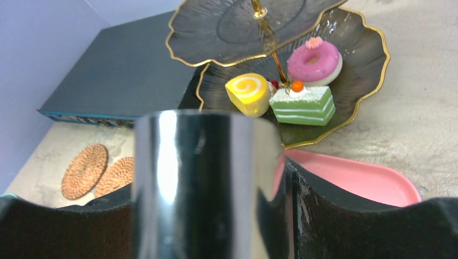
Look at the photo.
Would you say the green layered slice is left or right of the gripper?
(A) left
(B) right
(B)
Tool tip moves 20cm along its heading. Still short of the green layered slice afterwards?
(A) No
(B) Yes
(A)
